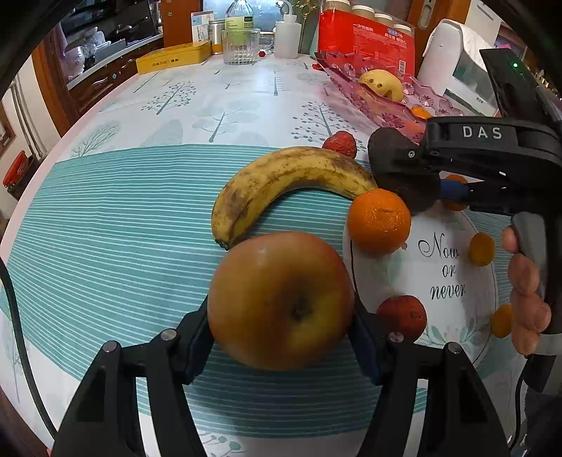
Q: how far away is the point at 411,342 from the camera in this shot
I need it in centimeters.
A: Somewhere near 6.6 cm.
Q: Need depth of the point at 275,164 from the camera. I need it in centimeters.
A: Maybe 14.0 cm.
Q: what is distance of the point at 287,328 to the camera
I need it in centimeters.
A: Roughly 7.2 cm from the viewpoint.
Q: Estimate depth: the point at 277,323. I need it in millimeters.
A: It's 71 mm away.
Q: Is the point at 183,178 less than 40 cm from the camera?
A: Yes
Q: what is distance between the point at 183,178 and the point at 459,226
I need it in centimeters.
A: Estimated: 28.2 cm.
